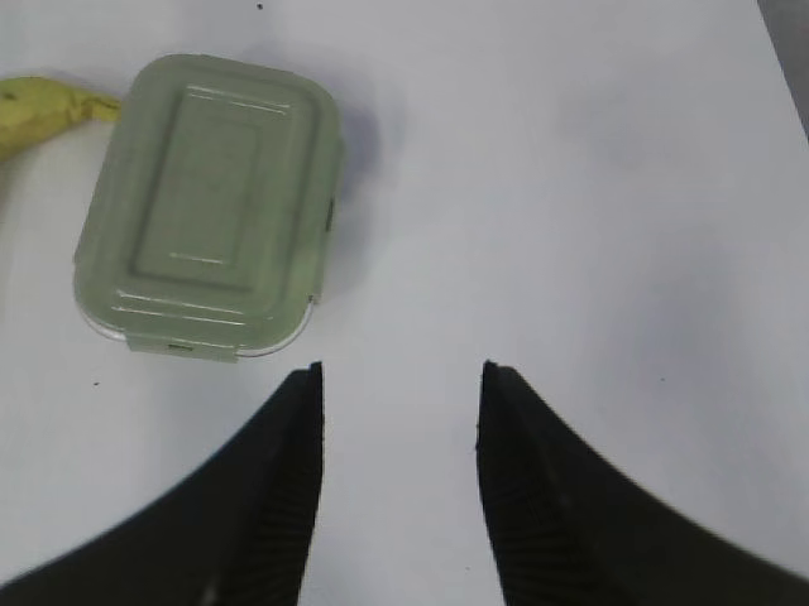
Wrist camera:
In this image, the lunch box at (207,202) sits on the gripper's left.
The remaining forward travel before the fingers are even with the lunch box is 170 millimetres.
